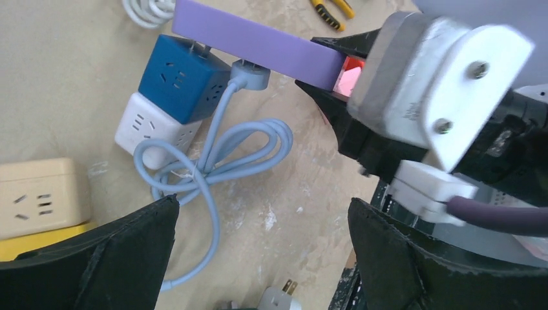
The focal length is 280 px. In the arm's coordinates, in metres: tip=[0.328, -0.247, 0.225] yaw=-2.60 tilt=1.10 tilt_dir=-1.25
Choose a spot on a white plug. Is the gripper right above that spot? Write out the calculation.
White plug: pixel (147, 123)
Going straight down, the gripper lands at: (200, 210)
Gap right in the image: about -0.065 m
Gap up in the image: about 0.078 m
Image right, in the arm's axes = (cos(yaw), sin(yaw)) = (cos(-2.60), sin(-2.60)) = (-0.857, -0.516)
Image up, in the arm's axes = (-sin(yaw), cos(yaw)) = (0.516, -0.857)
Move = gap right * image right + gap up * image up = -0.065 * (-0.857, -0.516) + 0.078 * (0.516, -0.857) = (0.096, -0.033) m
Target = tip + move = (0.328, -0.247) + (0.096, -0.033) = (0.424, -0.280) m
Distance to move = sqrt(0.096^2 + (-0.033)^2) = 0.102 m
Lined up (within 0.02 m)? 0.102 >= 0.02, so no
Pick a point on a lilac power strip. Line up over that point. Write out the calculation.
Lilac power strip: pixel (305, 61)
Going straight down, the gripper lands at: (200, 210)
Gap right in the image: about 0.045 m
Gap up in the image: about 0.112 m
Image right, in the arm's axes = (cos(yaw), sin(yaw)) = (cos(-2.60), sin(-2.60)) = (-0.857, -0.516)
Image up, in the arm's axes = (-sin(yaw), cos(yaw)) = (0.516, -0.857)
Move = gap right * image right + gap up * image up = 0.045 * (-0.857, -0.516) + 0.112 * (0.516, -0.857) = (0.019, -0.119) m
Target = tip + move = (0.328, -0.247) + (0.019, -0.119) = (0.347, -0.366) m
Distance to move = sqrt(0.019^2 + (-0.119)^2) = 0.121 m
Lined up already (within 0.02 m)? 0.121 >= 0.02, so no
